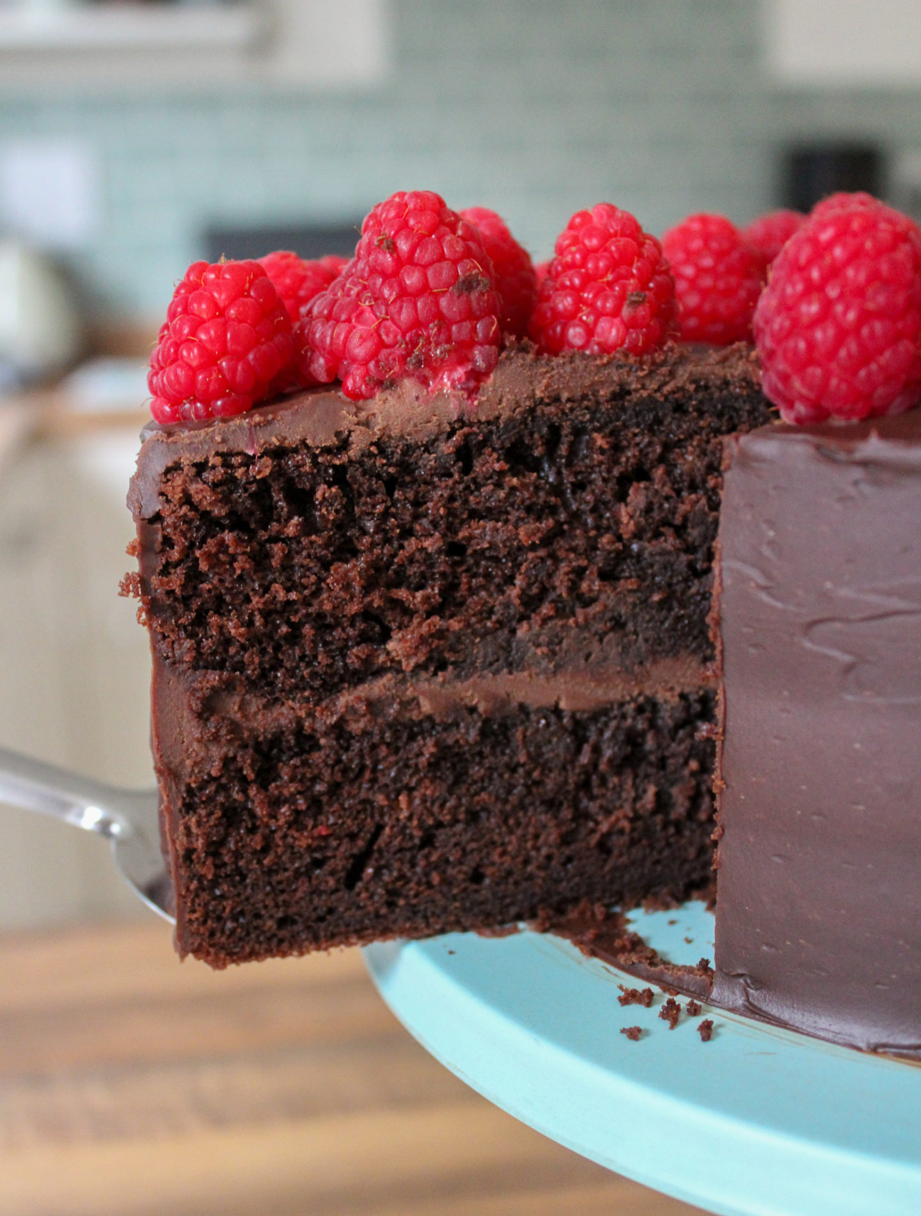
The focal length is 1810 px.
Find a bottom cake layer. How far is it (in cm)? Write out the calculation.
Location: (430, 819)
Edges: (172, 847), (707, 789)
Apparent size = √((707 − 172)² + (847 − 789)²) = 538 px
Actual size ≈ 8.3 cm
Depth = focal length × actual size ÷ apparent size = 1810 × 8.3 ÷ 538 = 27.9 cm
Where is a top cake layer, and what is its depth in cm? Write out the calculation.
Location: (446, 527)
Edges: (144, 570), (767, 419)
Apparent size = √((767 − 144)² + (570 − 419)²) = 641 px
Actual size ≈ 9.2 cm
Depth = focal length × actual size ÷ apparent size = 1810 × 9.2 ÷ 641 = 26.0 cm
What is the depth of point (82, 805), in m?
0.291
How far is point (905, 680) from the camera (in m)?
0.229
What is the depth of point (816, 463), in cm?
22.7
